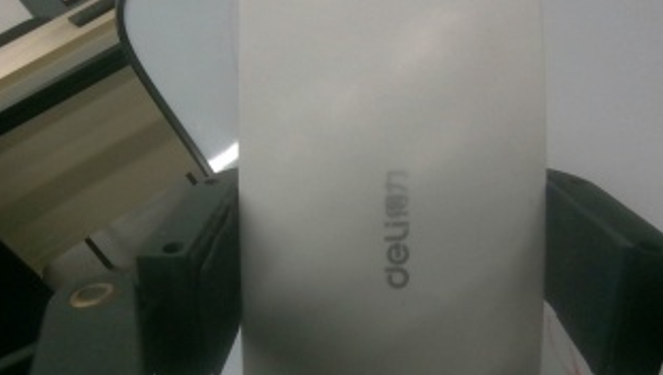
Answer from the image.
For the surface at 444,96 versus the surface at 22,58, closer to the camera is the surface at 444,96.
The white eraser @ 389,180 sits 9 cm from the camera.
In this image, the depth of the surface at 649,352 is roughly 7 cm.
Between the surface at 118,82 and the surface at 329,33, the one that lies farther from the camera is the surface at 118,82.
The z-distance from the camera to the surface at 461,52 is 9 cm.
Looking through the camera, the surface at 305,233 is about 9 cm away.
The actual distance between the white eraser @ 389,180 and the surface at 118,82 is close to 139 cm.
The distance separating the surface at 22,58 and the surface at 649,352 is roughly 163 cm.
